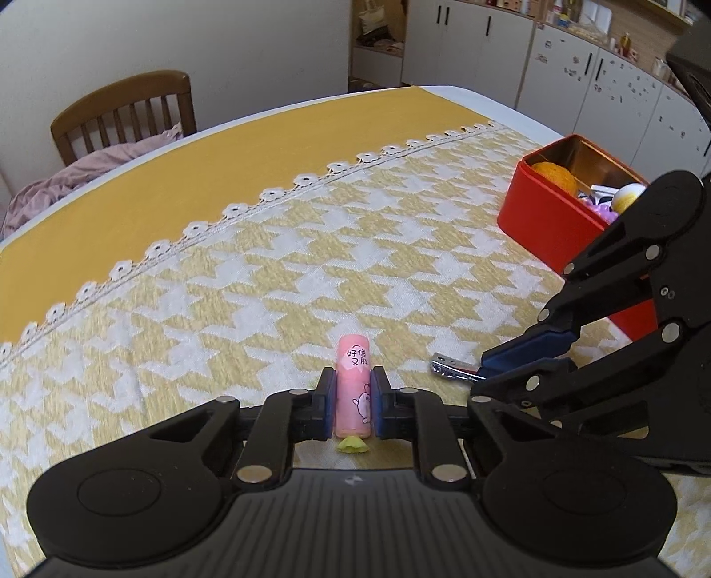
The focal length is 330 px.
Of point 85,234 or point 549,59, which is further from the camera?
point 549,59

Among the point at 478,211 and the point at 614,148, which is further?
the point at 614,148

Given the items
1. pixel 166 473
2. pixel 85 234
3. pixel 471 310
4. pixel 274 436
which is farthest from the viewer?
pixel 85 234

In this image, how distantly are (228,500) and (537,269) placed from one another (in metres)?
0.257

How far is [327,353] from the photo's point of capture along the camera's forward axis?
0.184 m

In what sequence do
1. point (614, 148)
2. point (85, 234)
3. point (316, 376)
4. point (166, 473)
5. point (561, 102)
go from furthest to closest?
point (561, 102), point (614, 148), point (85, 234), point (316, 376), point (166, 473)

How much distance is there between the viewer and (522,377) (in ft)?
0.425

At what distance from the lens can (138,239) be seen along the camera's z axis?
0.235 m

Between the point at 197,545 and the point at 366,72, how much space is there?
3.193 meters

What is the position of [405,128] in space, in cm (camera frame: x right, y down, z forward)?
(6.5, -20.6, 36.9)

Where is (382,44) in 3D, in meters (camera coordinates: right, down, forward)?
(0.259, -2.177, 2.259)

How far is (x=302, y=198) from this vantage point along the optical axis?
26.9 centimetres

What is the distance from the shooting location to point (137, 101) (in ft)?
2.077

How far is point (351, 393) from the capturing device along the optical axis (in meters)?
0.152

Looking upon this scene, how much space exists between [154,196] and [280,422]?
0.933ft

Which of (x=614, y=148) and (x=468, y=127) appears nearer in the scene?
(x=468, y=127)

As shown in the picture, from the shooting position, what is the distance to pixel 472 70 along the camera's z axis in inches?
69.45

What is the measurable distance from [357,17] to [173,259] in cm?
311.7

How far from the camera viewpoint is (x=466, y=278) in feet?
0.734

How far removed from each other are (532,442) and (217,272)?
21.0 centimetres

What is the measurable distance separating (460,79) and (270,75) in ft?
5.225

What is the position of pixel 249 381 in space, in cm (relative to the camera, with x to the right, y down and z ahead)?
(-5.6, 4.6, 17.1)

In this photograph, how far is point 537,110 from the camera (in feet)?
5.204
